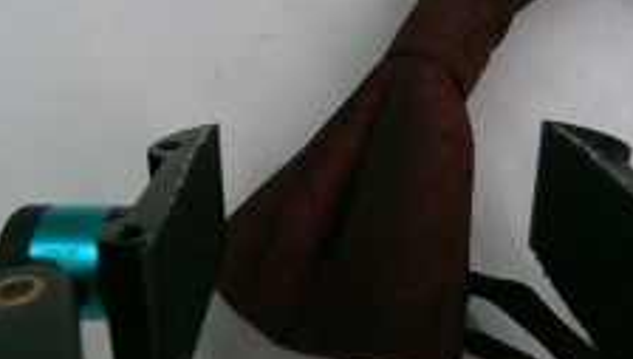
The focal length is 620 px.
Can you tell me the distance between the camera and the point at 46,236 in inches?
2.90

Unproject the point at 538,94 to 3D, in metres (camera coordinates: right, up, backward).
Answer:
(0.050, 0.019, -0.137)

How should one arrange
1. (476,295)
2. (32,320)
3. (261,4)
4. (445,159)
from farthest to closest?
(261,4)
(476,295)
(445,159)
(32,320)

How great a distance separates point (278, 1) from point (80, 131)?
5.6 centimetres

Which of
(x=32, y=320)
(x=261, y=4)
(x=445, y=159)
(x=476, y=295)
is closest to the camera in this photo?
(x=32, y=320)

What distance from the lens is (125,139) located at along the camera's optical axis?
0.452ft

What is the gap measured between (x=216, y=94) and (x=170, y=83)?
1.1cm

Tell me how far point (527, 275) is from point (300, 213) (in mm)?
49

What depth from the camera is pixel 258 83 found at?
14.1 centimetres

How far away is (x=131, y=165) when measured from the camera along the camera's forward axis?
13.6cm

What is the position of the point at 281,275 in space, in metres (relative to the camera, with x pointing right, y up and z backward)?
(-0.006, -0.017, -0.113)

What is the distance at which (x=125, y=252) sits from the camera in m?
0.064

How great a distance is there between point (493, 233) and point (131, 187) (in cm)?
7.8

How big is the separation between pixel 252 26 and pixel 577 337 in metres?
0.097

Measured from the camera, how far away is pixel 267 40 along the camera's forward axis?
0.144 metres

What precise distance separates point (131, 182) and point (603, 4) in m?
0.118

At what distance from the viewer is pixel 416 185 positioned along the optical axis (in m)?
0.103

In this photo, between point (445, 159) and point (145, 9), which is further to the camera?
point (145, 9)

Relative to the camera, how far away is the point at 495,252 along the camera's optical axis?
127 millimetres

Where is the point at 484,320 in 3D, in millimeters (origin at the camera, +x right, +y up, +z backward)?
(33, -28, -123)

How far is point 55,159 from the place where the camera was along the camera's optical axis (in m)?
0.137

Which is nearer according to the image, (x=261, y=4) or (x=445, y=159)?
(x=445, y=159)

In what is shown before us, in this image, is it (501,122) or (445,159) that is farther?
(501,122)
